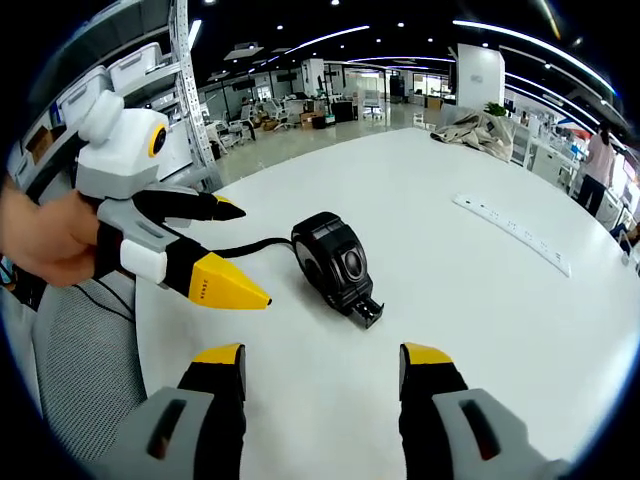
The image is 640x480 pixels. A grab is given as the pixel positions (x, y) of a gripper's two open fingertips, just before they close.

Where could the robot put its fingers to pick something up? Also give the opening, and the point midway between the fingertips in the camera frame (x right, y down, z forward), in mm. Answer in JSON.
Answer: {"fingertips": [[289, 265], [377, 251]], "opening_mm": 86, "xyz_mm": [10, 11, 199]}

